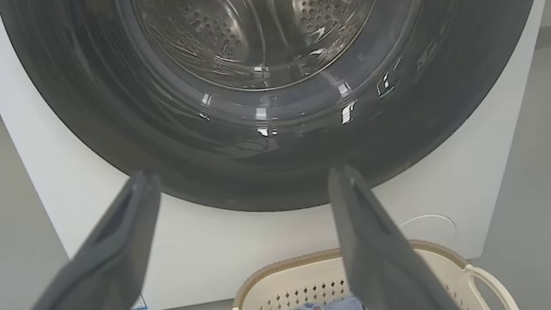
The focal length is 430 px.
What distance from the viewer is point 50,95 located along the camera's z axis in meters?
0.38

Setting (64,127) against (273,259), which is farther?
(273,259)

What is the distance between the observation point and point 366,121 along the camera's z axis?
44.9 cm

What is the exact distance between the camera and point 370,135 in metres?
0.45

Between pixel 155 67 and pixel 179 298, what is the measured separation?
0.34 meters

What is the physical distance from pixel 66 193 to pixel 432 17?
0.43 meters

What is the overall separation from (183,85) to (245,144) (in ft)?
0.30

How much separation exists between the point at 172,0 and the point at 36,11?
5.03 inches

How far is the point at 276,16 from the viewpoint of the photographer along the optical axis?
1.504 ft

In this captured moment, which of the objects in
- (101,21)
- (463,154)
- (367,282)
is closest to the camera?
(367,282)

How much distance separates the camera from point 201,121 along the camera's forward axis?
44.6 centimetres

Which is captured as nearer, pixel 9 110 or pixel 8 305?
pixel 9 110

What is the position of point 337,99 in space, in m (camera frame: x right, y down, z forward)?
(0.067, -0.059, 0.467)

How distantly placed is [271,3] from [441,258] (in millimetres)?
353

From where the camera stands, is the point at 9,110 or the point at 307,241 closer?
the point at 9,110

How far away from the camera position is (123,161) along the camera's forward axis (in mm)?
433

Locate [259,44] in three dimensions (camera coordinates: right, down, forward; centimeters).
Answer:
(-1.9, -12.2, 47.2)

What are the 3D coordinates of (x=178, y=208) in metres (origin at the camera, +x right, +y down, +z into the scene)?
(-0.116, 0.064, 0.514)

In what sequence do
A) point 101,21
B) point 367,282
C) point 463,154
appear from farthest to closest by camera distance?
point 463,154
point 101,21
point 367,282

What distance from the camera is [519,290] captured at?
629 mm

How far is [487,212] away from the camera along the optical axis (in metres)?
0.60

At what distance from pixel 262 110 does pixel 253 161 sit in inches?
2.38

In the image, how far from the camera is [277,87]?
19.06 inches
